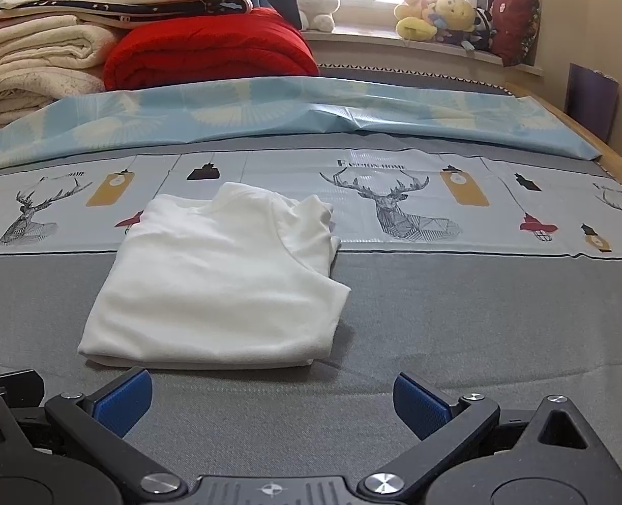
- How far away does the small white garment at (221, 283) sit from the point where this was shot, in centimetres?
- 35.2cm.
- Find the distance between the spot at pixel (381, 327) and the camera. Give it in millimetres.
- 372mm.
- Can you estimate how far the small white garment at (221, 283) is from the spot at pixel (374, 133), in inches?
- 22.6in.
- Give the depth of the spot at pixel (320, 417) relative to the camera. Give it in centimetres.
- 29.1cm.
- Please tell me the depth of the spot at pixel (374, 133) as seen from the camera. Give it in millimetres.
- 797mm.
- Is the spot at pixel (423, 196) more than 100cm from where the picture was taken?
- No.
